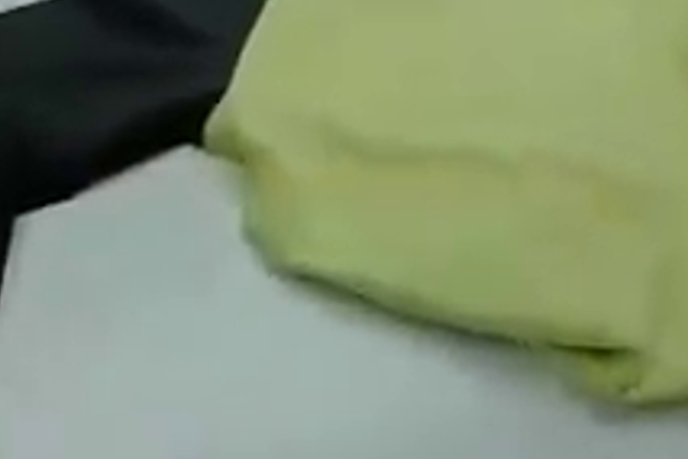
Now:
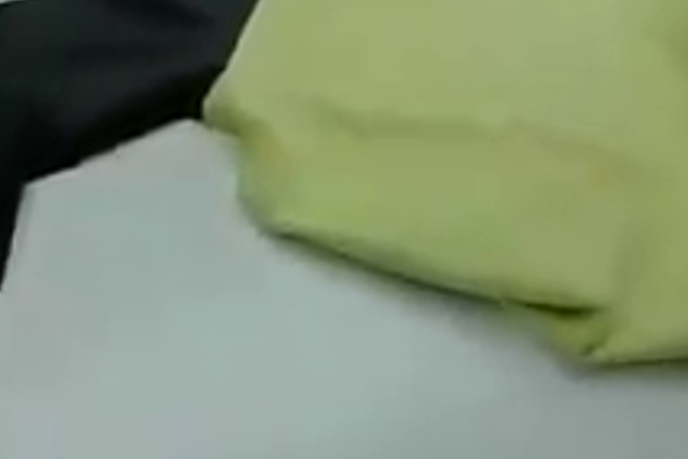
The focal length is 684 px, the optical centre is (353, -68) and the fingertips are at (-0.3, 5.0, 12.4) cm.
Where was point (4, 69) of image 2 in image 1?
out of view
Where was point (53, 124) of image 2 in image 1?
[43, 151]
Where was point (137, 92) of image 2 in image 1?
[133, 116]
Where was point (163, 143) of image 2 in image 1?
[162, 172]
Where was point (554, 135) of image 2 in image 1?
[571, 162]
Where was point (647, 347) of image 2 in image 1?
[680, 386]
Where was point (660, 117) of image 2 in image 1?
[679, 138]
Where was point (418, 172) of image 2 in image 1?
[434, 203]
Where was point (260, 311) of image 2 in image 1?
[267, 347]
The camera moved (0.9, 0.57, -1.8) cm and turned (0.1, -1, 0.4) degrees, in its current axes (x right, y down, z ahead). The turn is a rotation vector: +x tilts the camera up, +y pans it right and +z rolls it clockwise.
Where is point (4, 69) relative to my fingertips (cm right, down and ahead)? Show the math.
Match in image 1: out of view, so can't triangulate
Estimated depth ~ 27.2 cm
Right of the camera ~ -15.5 cm
Down from the camera ~ 6.1 cm
From the fingertips = (right, down, depth) - fingertips = (-15.5, 6.1, 27.2) - (-0.3, 5.0, 12.4) = (-15.2, 1.1, 14.8) cm
If I closed now, would that point be between the fingertips? no
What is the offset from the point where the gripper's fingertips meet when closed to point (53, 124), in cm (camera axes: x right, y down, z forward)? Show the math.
Match in image 1: (43, 151)
Lens distortion: too large to triangulate
Estimated depth ~ 24.4 cm
Right of the camera ~ -11.9 cm
Down from the camera ~ 7.6 cm
From the fingertips = (right, down, depth) - fingertips = (-11.9, 7.6, 24.4) - (-0.3, 5.0, 12.4) = (-11.6, 2.6, 12.0) cm
If I closed now, would that point be between the fingertips? no
